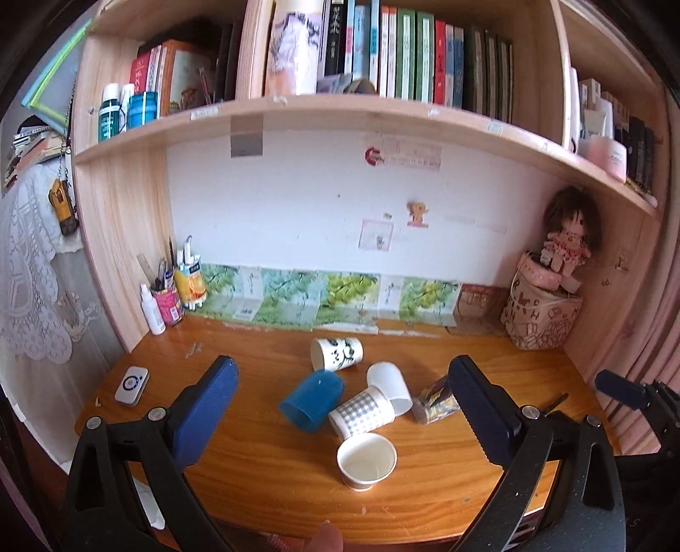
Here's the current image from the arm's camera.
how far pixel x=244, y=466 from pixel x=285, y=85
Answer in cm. Straight line: 51.0 centimeters.
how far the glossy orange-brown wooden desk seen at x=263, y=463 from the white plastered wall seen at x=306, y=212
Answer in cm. Straight line: 50.9 centimeters.
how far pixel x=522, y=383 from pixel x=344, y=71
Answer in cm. Straight line: 69.1 centimeters.
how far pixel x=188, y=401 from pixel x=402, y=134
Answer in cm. Straight line: 56.4 centimeters.
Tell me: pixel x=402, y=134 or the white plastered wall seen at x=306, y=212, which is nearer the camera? Pixel x=402, y=134 is nearer the lens.
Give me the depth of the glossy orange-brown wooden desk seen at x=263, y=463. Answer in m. Roughly 0.314 meters.
